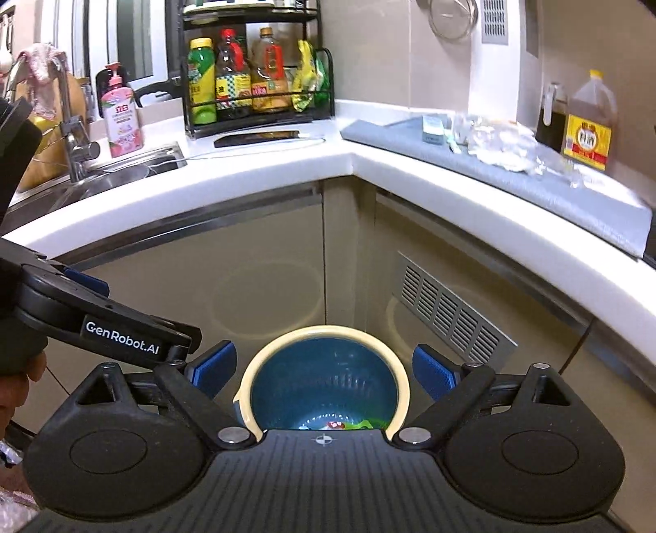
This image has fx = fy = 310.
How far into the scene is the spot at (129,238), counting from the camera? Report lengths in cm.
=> 35.1 centimeters, roughly.
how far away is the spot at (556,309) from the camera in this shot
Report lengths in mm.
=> Around 235 millimeters.
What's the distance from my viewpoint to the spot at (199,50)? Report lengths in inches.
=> Looks like 22.4 inches.
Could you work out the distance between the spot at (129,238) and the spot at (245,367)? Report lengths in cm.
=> Approximately 34.1 centimeters.
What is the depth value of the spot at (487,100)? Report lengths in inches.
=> Looks like 23.7 inches.
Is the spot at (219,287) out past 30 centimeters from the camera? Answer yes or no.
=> Yes.
